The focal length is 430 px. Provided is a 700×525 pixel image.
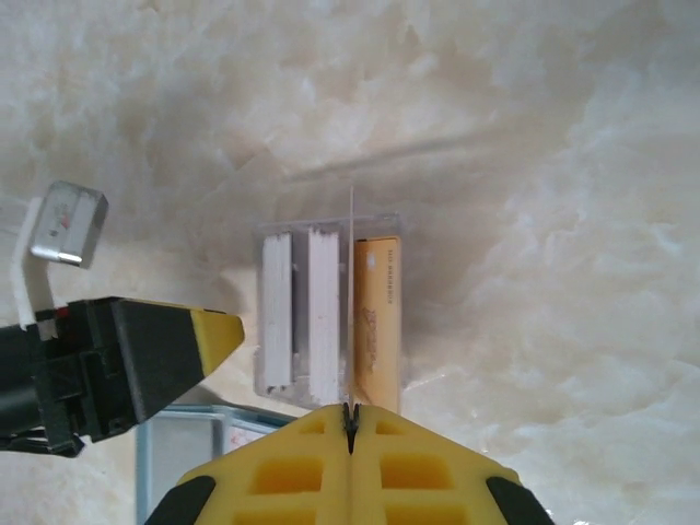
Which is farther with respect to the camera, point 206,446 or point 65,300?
point 65,300

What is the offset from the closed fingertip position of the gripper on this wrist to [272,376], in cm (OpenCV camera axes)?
(-4.4, 2.6, 14.7)

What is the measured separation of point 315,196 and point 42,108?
339mm

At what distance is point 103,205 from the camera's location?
241mm

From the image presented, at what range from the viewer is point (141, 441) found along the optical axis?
1.065ft

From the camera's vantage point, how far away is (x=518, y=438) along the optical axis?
23.6 cm

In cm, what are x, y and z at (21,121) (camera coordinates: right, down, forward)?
(-34.6, -15.3, 44.7)

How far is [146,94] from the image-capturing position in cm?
36.3

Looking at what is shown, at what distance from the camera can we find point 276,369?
0.782 ft

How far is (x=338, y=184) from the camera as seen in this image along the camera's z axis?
0.283 meters

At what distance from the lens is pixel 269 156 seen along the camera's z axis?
1.006 feet

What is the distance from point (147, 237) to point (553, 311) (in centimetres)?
31.6

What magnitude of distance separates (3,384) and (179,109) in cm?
23.4

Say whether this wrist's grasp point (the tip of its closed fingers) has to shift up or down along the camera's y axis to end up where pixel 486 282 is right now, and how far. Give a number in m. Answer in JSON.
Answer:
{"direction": "up", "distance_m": 0.027}

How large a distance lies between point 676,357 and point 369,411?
7.60 inches

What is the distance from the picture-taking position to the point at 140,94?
1.199 feet

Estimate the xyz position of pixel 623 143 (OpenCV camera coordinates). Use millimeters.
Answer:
(136, -61, 212)

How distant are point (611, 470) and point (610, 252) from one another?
0.111 m

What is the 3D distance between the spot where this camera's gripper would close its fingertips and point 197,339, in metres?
0.146

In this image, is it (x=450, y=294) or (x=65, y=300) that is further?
(x=65, y=300)

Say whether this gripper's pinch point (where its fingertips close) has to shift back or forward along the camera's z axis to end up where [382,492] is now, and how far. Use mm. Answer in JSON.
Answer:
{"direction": "back", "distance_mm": 33}

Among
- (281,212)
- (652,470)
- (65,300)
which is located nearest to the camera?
(652,470)

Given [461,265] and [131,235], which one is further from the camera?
[131,235]

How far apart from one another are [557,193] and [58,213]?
0.262m

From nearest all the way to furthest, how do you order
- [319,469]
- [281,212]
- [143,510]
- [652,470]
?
1. [319,469]
2. [652,470]
3. [281,212]
4. [143,510]

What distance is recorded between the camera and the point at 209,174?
1.089 ft

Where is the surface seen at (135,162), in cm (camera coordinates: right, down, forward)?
(-18.6, -9.1, 37.0)
